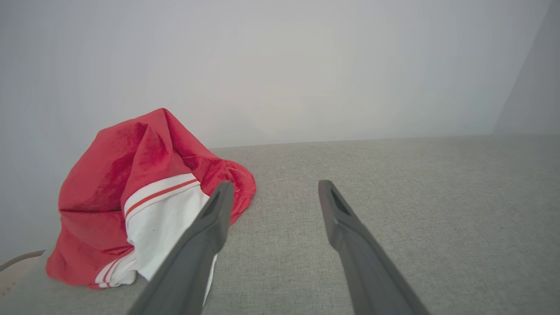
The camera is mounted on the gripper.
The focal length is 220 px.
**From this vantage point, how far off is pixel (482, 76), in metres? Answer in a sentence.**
In this image, the depth of pixel (482, 76) is roughly 0.563 m.

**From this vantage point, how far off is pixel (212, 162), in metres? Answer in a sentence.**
In this image, the depth of pixel (212, 162) is roughly 0.301 m.

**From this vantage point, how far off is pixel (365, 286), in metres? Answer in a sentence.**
In this image, the depth of pixel (365, 286) is roughly 0.060 m.

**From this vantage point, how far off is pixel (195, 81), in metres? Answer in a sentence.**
In this image, the depth of pixel (195, 81) is roughly 0.542 m.

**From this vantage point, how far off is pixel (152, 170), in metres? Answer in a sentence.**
In this image, the depth of pixel (152, 170) is roughly 0.222 m.

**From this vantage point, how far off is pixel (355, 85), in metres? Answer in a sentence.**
In this image, the depth of pixel (355, 85) is roughly 0.561 m.

